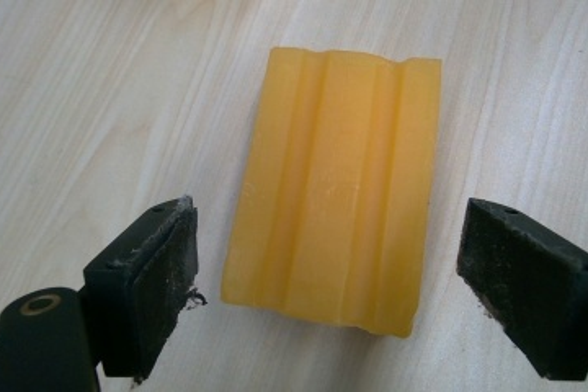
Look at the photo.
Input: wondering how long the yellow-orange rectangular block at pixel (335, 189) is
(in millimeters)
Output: 106 millimetres
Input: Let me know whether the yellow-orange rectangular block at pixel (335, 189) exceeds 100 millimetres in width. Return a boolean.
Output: False
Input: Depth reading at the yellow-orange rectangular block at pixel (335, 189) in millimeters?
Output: 132 millimetres
